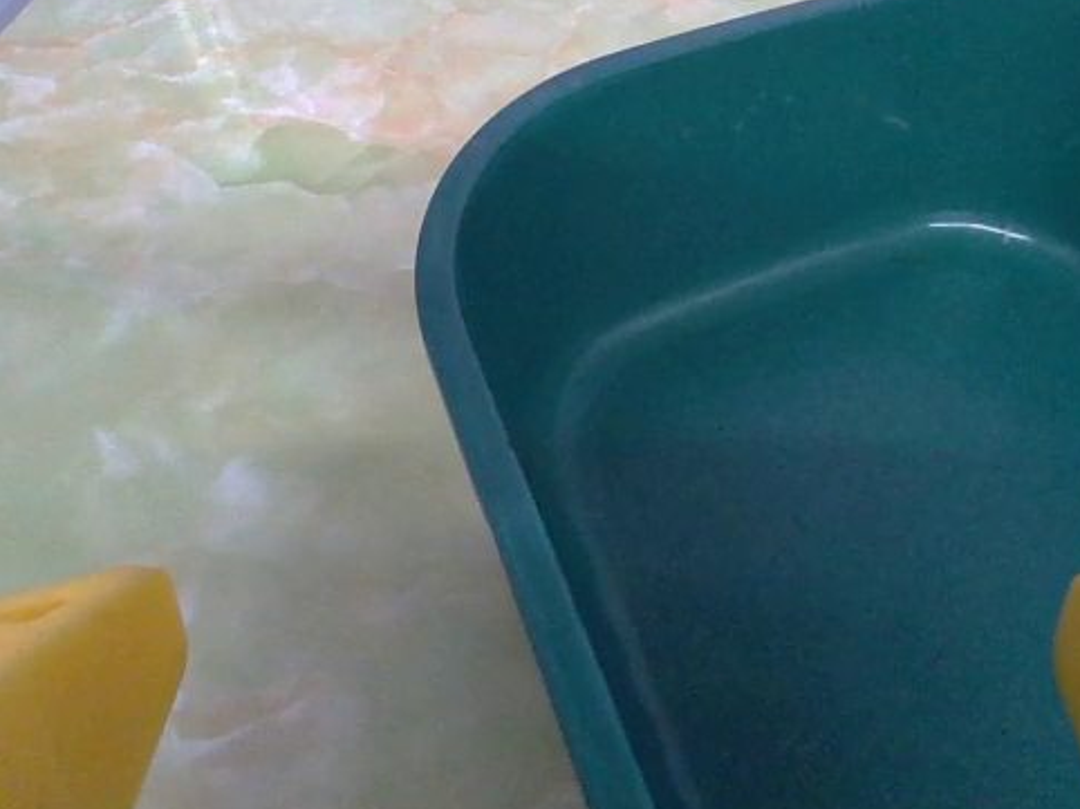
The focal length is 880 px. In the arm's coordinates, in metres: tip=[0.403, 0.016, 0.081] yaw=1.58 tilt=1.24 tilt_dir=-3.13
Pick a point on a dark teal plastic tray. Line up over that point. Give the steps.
Dark teal plastic tray: at (868, 314)
Going straight down, the gripper lands at: (616, 721)
Error right in the image ≈ 0.055 m
Error up in the image ≈ 0.085 m
Image right, in the arm's axes = (cos(yaw), sin(yaw)) = (cos(1.58), sin(1.58)) = (-0.009, 1.000)
Image up, in the arm's axes = (-sin(yaw), cos(yaw)) = (-1.000, -0.009)
Move = error right · image right + error up · image up = 0.055 · (-0.009, 1.000) + 0.085 · (-1.000, -0.009) = (-0.085, 0.054) m
Goal = tip + move = (0.403, 0.016) + (-0.085, 0.054) = (0.318, 0.070) m
Distance to move = √((-0.085)² + 0.054²) = 0.101 m
Lined up before moving (within 0.02 m)? 0.101 ≥ 0.02, so no
